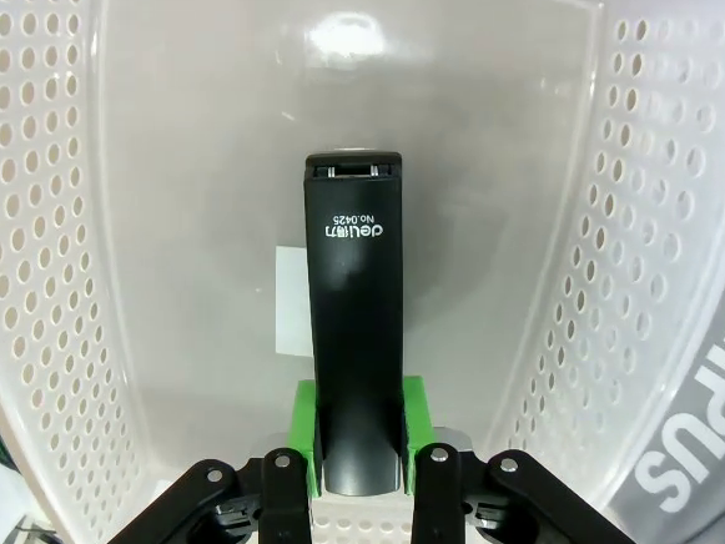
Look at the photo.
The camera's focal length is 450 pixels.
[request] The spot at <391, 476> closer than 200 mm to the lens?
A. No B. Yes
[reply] B
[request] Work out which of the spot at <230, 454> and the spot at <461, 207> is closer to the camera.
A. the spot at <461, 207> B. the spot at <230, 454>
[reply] A
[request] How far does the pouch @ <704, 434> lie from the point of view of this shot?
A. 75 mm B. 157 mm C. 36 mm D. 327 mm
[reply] B
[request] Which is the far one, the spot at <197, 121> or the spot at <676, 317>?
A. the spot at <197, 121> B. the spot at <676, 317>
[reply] A
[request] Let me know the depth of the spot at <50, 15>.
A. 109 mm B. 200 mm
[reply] A
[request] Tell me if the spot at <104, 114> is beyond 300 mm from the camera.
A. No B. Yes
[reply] A
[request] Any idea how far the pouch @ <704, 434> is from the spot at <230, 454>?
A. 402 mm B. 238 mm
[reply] B
